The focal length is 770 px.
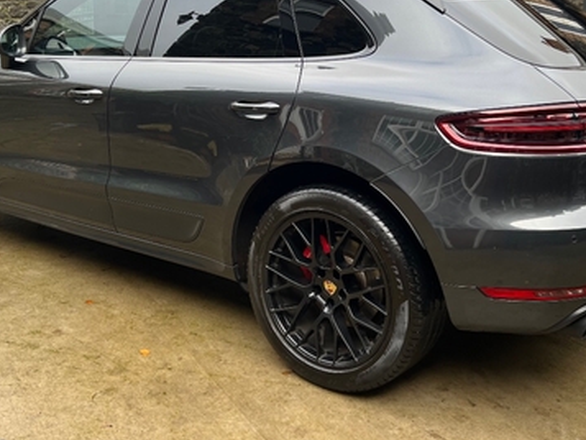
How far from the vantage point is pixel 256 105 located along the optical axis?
2918 millimetres

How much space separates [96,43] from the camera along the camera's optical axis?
3599 mm

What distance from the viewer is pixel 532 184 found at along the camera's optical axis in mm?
2425

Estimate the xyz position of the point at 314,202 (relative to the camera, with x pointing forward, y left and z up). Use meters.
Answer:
(2.80, -0.08, 0.06)

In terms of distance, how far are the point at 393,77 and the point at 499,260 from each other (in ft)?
2.35

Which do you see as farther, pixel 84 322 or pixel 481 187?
pixel 84 322

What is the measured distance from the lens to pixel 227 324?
3.52 meters

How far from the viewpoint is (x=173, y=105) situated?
10.4 feet

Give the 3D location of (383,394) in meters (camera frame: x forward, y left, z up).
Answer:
(2.95, -0.34, -0.65)

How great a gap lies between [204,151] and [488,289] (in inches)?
49.4

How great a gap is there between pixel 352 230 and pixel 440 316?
432 millimetres

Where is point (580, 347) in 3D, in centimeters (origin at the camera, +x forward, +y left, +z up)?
(335, -123, -54)

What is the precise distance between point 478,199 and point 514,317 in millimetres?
425

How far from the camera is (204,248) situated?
3271mm

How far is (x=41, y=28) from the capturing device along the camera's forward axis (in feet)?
12.7

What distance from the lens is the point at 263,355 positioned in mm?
3247

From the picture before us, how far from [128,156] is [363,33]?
122 centimetres

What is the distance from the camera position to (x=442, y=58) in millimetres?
2616

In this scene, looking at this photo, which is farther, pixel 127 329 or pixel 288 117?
pixel 127 329

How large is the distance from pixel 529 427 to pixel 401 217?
2.85ft

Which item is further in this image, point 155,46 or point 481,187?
point 155,46
